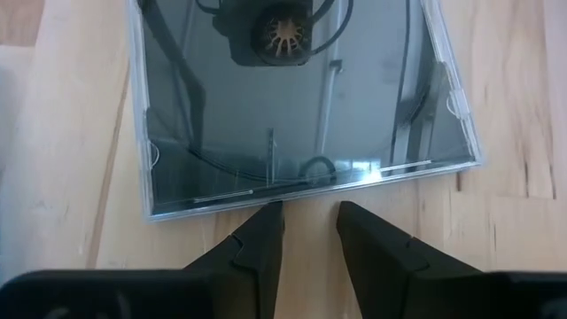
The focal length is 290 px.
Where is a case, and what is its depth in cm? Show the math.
Position in the image: (259, 134)
Edge pixels: (134, 111), (460, 80)
Size in pixels = √((460 - 134)² + (111 - 80)²) = 327 px
Real size ≈ 11.7 cm
Distance = focal length × real size / size in pixels = 290 × 11.7 / 327 = 10.4 cm
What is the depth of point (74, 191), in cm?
9.9
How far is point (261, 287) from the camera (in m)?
0.06
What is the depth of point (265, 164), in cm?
10.1
